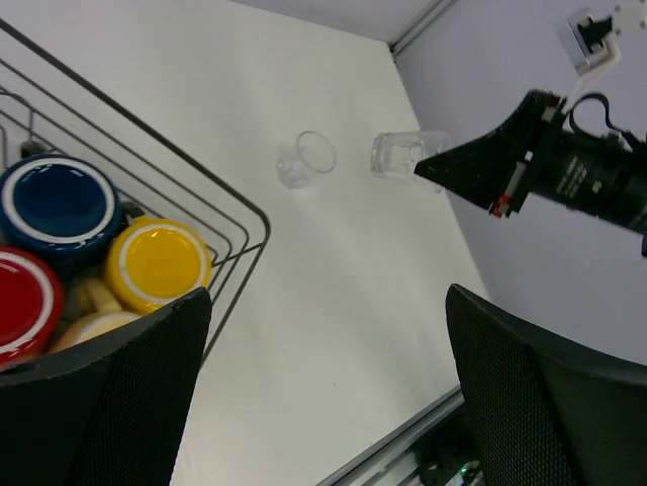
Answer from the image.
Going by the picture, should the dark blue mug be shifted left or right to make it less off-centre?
Right.

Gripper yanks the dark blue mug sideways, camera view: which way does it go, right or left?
Right.

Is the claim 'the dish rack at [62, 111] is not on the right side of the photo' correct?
Yes.

